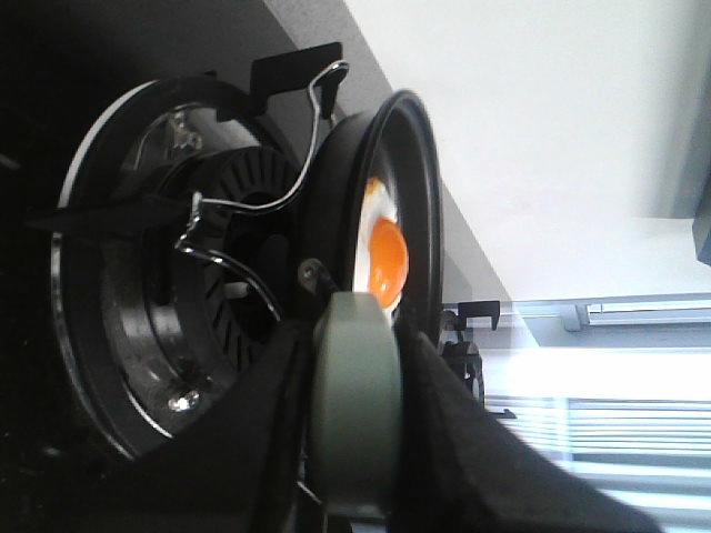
The camera sees pixel (472, 422) at a depth of 3.3 inches.
Relative to the camera, pixel (171, 38) sits at a depth of 10.2 inches.
The distance between the lens and pixel (14, 217) is 7.0 inches.
Pixel (174, 149) is at a depth of 9.3 inches.
As for pixel (683, 270) and pixel (89, 33), the farther away is pixel (683, 270).
Pixel (206, 303) lies at roughly 8.2 inches from the camera.
Measured in 3D, the distance from pixel (89, 33) to pixel (683, 270) is 41.1 inches.
